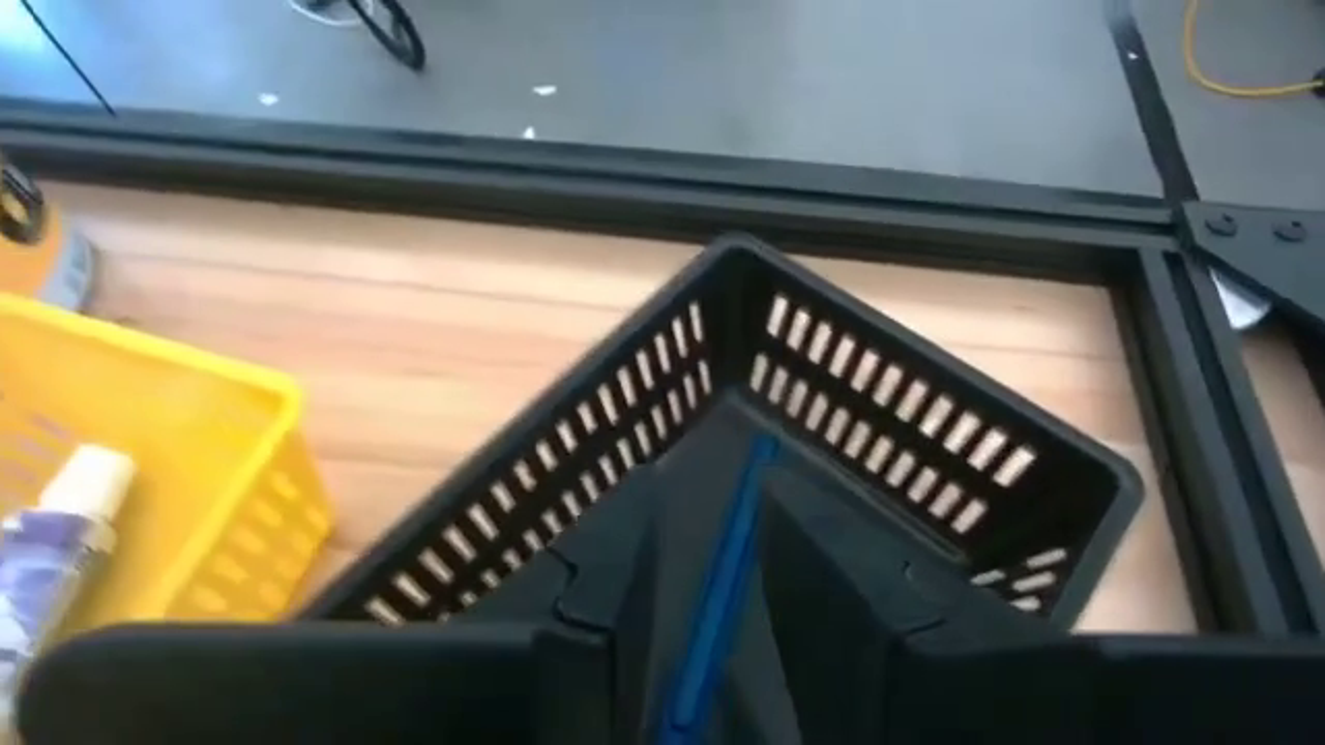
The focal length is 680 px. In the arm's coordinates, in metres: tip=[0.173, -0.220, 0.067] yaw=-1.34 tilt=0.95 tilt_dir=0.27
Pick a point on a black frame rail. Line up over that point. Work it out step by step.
Black frame rail: at (1160, 228)
Spot straight below the gripper: (717, 604)
Offset right in the picture ≈ 0.156 m
Offset up in the picture ≈ 0.123 m
Picture right, in the arm's axes = (cos(yaw), sin(yaw)) = (cos(-1.34), sin(-1.34)) = (0.229, -0.973)
Picture up, in the arm's axes = (-sin(yaw), cos(yaw)) = (0.973, 0.229)
Move = offset right × picture right + offset up × picture up = 0.156 × (0.229, -0.973) + 0.123 × (0.973, 0.229) = (0.155, -0.124) m
New position = tip + move = (0.173, -0.220) + (0.155, -0.124) = (0.328, -0.344) m
Distance to move = √(0.155² + (-0.124)²) = 0.198 m
Lined up before the move (within 0.02 m)? 0.198 ≥ 0.02, so no
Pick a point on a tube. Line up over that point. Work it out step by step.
Tube: at (59, 526)
Spot straight below the gripper: (717, 604)
Offset right in the picture ≈ -0.174 m
Offset up in the picture ≈ 0.020 m
Picture right, in the arm's axes = (cos(yaw), sin(yaw)) = (cos(-1.34), sin(-1.34)) = (0.229, -0.973)
Picture up, in the arm's axes = (-sin(yaw), cos(yaw)) = (0.973, 0.229)
Move = offset right × picture right + offset up × picture up = -0.174 × (0.229, -0.973) + 0.020 × (0.973, 0.229) = (-0.020, 0.174) m
New position = tip + move = (0.173, -0.220) + (-0.020, 0.174) = (0.153, -0.046) m
Distance to move = √((-0.020)² + 0.174²) = 0.175 m
Lined up before the move (within 0.02 m)? 0.175 ≥ 0.02, so no
